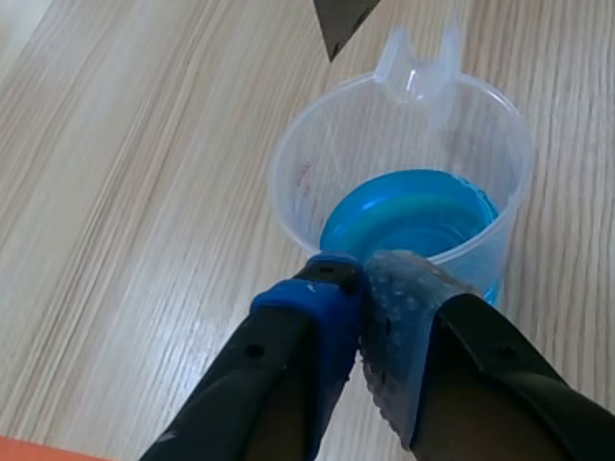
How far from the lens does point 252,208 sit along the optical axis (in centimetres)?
35.3

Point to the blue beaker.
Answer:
(408, 221)

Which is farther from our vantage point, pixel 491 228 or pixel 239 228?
pixel 239 228

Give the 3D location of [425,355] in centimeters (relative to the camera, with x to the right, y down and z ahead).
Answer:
(1.7, 1.8, 9.3)

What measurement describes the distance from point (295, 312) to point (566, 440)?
4.0 cm

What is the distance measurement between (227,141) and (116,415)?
170mm

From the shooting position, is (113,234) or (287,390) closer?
(287,390)

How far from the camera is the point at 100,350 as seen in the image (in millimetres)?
321

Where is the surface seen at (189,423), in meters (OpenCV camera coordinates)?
(-0.012, 0.020, 0.067)

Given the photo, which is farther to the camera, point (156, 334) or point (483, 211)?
point (156, 334)

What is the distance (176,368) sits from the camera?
0.30 m

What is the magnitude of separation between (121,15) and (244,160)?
0.20 metres

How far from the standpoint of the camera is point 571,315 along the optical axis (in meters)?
0.28

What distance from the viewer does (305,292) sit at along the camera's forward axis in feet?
0.31

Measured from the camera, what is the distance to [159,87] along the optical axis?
433mm

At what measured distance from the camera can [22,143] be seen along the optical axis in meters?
0.43

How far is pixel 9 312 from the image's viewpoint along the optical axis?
350 mm
